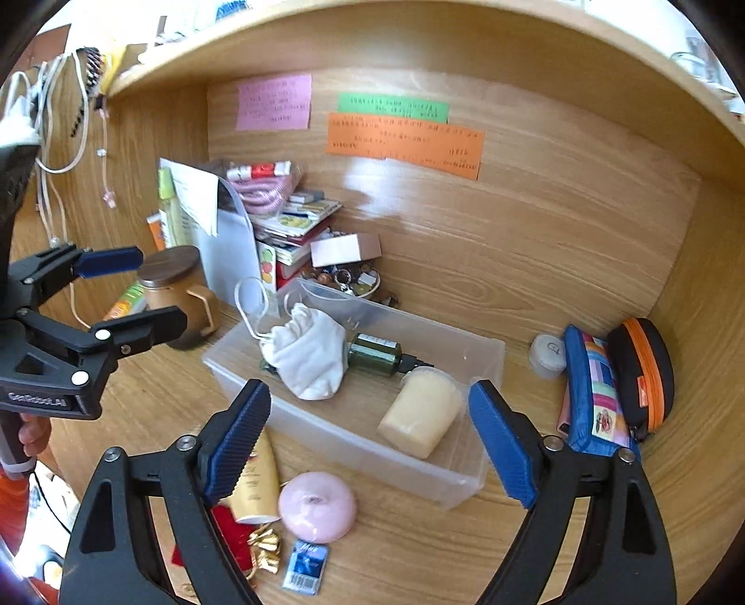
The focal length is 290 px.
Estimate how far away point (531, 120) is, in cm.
23.7
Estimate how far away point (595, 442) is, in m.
0.204
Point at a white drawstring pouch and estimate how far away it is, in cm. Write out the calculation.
Location: (310, 356)
Endpoints: (282, 325), (341, 382)
Apparent size = √((341 - 282)² + (382 - 325)²) = 82 px
Real size ≈ 8.4 cm
Distance = focal length · real size / apparent size = 290 · 8.4 / 82 = 29.7 cm
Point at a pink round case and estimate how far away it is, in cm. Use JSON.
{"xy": [319, 507], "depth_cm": 17.3}
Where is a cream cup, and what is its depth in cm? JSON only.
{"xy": [422, 417], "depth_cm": 22.8}
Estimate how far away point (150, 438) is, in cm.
22.2
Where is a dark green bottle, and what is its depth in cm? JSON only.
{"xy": [377, 356], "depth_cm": 30.7}
